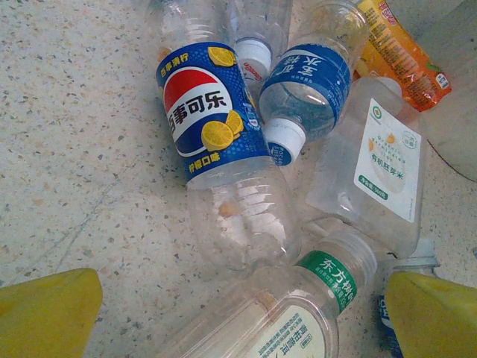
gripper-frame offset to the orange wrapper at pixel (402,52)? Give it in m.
In the end effector's frame, the offset from the fingertips to the orange wrapper at pixel (402,52) is 0.154 m right, 0.055 m up and 0.239 m forward.
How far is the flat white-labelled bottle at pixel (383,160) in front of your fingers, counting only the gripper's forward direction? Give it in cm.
Estimated 13.9 cm.
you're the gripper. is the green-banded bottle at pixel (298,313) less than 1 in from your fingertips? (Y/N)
N
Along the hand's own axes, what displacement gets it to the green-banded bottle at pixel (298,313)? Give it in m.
Move the gripper 0.029 m right, 0.055 m down and 0.033 m forward.
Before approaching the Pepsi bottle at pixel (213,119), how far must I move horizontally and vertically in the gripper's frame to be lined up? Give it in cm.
In the gripper's frame, pointing the fingers straight at the Pepsi bottle at pixel (213,119) calls for a shift of 1.7 cm left and 2.8 cm up.
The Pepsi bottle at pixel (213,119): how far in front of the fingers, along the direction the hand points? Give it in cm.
Still 9.3 cm.
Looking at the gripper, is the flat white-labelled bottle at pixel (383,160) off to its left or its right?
Right.
